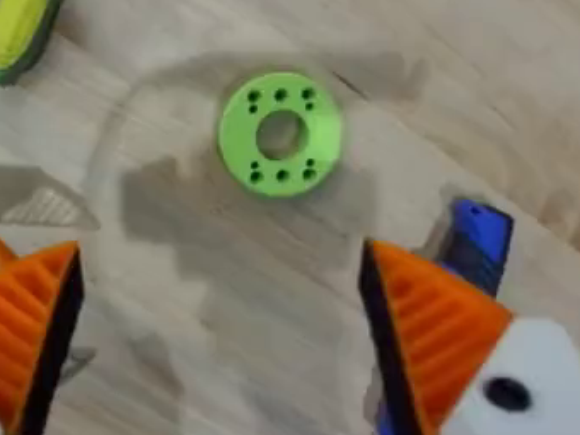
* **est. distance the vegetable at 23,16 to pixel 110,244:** 17.2 cm
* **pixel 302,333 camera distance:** 49.8 cm
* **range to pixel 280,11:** 44.9 cm
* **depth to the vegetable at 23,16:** 39.4 cm
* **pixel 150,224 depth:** 46.2 cm
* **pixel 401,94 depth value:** 47.4 cm
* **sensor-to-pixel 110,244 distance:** 46.0 cm
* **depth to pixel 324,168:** 45.5 cm
